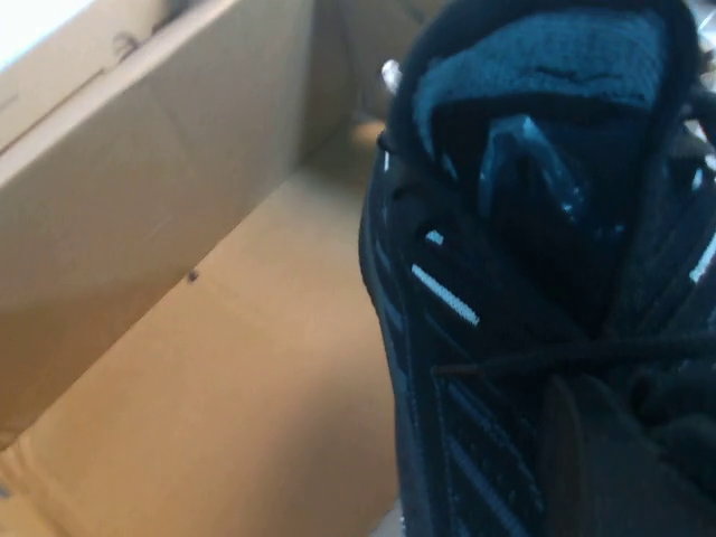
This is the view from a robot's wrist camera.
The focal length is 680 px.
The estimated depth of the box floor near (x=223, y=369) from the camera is 37.7 cm.
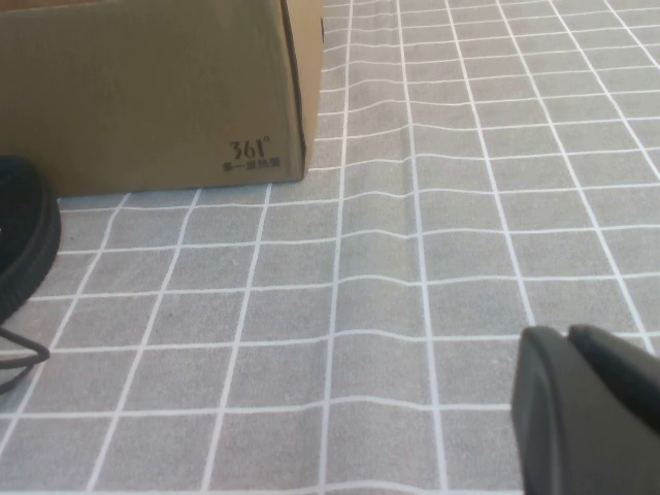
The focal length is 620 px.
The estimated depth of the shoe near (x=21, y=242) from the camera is 36.0 cm.
